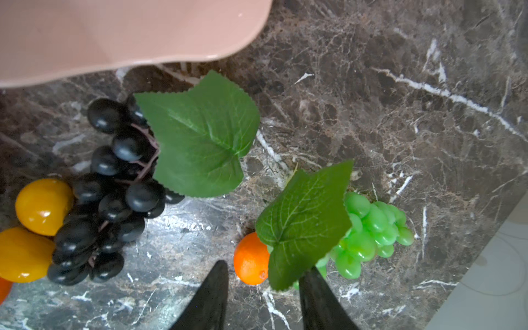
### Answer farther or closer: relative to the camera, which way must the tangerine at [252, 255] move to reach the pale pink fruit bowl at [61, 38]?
closer

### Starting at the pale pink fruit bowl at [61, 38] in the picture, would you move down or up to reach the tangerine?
down

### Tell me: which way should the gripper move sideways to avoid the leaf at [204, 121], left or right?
right

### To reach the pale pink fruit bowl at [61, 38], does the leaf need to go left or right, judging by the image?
left

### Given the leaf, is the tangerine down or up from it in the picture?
down

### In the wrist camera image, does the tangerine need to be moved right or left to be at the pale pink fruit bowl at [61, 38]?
left

